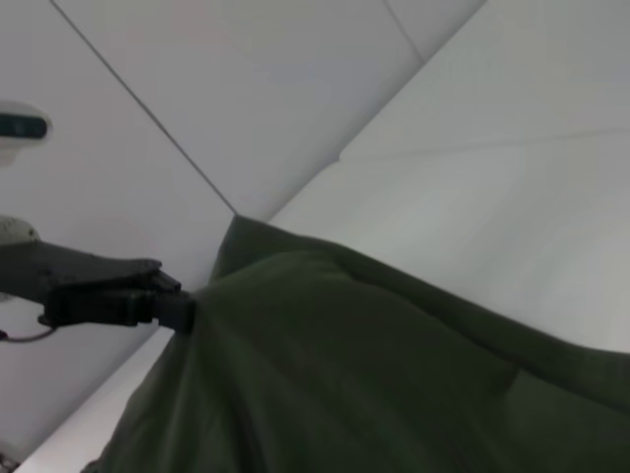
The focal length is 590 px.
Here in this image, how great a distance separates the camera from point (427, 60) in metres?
0.98

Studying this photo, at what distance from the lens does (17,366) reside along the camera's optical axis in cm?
72.7

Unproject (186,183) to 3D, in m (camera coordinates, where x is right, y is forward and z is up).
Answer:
(-0.180, 0.804, 0.076)

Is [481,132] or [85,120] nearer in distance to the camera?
[481,132]

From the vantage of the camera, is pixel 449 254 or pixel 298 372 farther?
pixel 449 254

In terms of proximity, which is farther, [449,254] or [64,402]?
[64,402]

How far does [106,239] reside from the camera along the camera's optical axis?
0.76 meters

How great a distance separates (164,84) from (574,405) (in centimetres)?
65.0

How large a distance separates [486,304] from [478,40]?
56.0 centimetres

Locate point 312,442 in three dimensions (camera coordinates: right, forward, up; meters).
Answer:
(-0.004, 0.333, -0.113)

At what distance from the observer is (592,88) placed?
21.19 inches

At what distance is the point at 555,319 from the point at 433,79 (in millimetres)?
565

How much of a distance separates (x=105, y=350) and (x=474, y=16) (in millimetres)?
741

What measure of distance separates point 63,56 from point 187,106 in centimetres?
15.7

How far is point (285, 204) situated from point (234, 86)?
0.18 meters

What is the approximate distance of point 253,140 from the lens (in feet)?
2.77

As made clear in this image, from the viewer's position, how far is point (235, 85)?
82.7 cm

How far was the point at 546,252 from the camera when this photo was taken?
401 millimetres

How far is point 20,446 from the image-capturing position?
0.74 meters

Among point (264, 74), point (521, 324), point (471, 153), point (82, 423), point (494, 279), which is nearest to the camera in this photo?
point (521, 324)

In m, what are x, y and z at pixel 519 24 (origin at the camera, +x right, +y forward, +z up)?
(0.261, 0.792, 0.284)

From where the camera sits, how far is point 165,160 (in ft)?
2.58

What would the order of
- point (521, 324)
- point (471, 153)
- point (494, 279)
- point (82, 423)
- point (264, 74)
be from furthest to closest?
point (264, 74) > point (82, 423) > point (471, 153) > point (494, 279) > point (521, 324)
